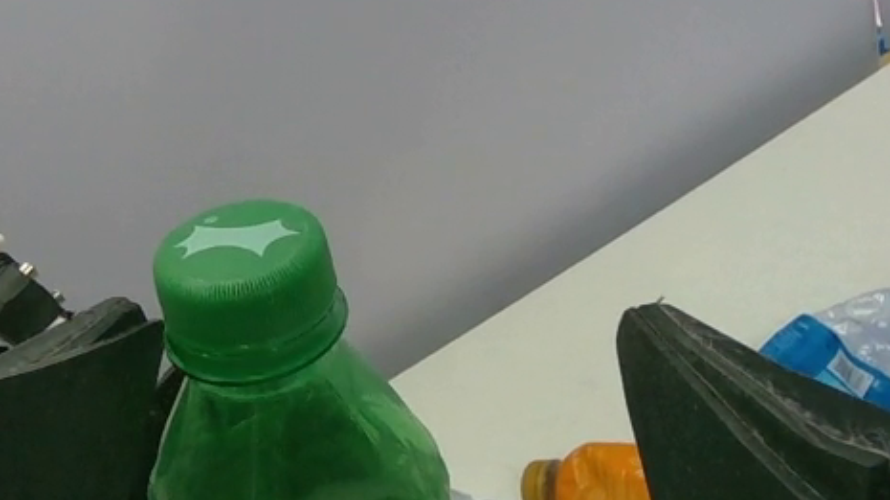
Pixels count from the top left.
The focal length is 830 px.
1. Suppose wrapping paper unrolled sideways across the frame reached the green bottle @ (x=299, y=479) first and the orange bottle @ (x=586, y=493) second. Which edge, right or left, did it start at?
Left
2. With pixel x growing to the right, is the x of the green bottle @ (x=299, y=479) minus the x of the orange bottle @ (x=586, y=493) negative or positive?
Negative
